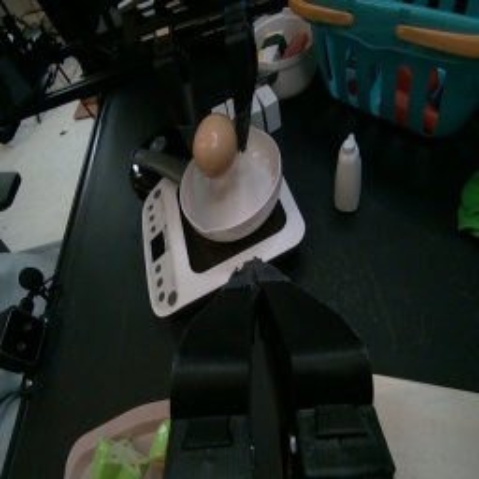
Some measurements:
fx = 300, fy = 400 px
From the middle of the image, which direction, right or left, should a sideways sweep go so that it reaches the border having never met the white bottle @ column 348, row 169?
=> left
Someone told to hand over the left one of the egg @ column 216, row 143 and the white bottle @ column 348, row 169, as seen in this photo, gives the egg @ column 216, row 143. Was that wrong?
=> no
